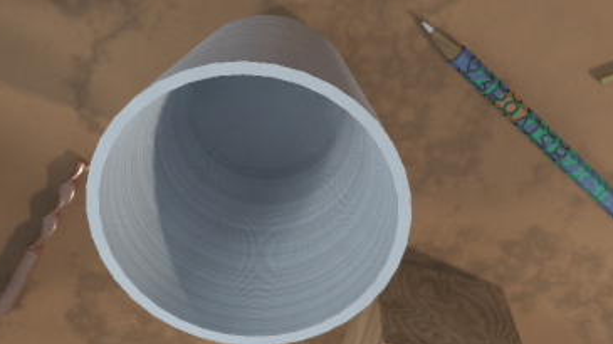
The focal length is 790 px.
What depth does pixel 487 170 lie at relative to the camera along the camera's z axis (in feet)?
0.885

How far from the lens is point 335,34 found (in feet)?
0.817

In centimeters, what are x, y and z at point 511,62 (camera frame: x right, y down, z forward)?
(6.4, -3.4, 25.2)

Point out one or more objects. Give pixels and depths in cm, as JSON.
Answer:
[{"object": "pencil", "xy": [538, 133], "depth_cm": 25.6}, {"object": "cup", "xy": [251, 190], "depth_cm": 25.5}]

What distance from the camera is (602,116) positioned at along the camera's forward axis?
0.260 meters

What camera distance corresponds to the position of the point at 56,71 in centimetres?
25.6

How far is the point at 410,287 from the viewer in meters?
0.274

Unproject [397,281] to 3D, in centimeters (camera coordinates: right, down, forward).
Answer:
(3.1, 3.7, 27.6)

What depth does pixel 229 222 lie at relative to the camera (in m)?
0.240

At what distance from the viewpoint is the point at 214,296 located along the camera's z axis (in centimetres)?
21.5

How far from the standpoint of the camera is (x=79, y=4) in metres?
0.246
